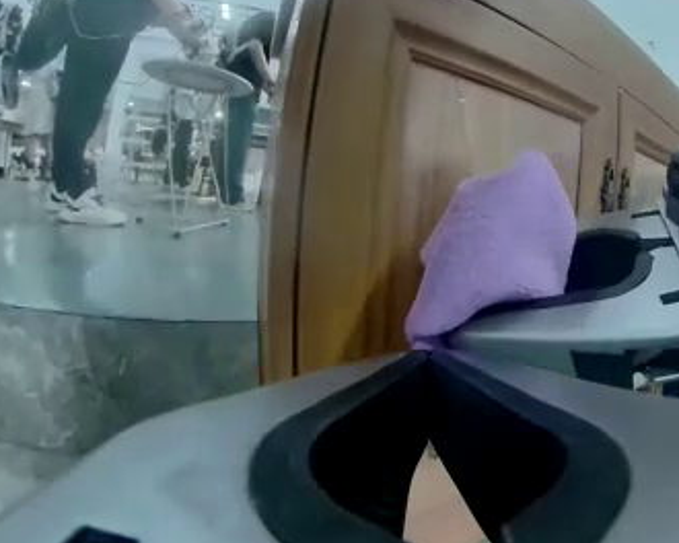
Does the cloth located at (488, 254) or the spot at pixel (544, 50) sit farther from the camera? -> spot at pixel (544, 50)
